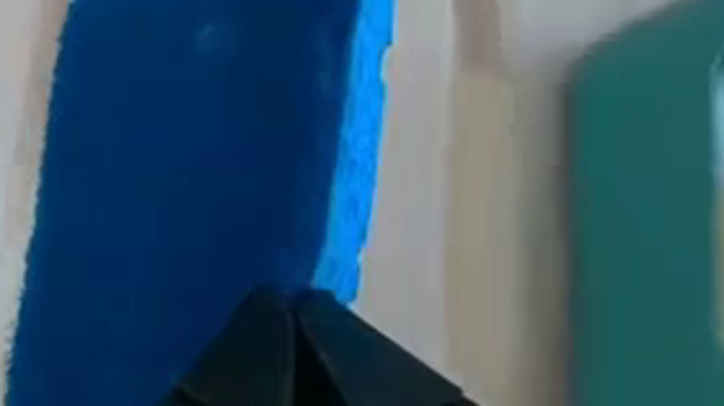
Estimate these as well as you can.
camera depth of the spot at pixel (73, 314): 0.130 m
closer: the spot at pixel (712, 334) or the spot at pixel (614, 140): the spot at pixel (712, 334)
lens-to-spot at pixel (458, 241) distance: 0.354 m
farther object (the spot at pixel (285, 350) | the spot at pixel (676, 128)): the spot at pixel (676, 128)
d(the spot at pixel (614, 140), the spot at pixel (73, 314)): 0.292 m
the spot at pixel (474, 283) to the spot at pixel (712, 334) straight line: 0.085 m
